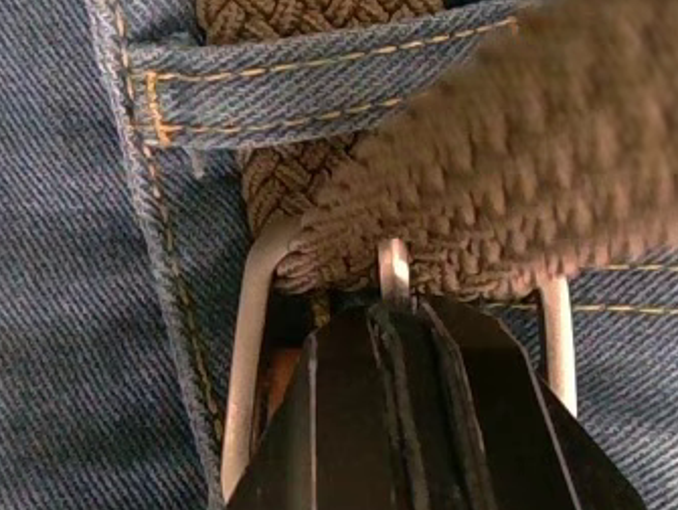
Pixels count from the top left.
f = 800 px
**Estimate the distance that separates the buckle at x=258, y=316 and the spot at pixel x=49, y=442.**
~0.031 m.

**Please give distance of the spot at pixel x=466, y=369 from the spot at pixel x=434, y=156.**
~0.023 m.

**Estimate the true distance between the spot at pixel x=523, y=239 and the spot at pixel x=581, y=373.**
~0.029 m.

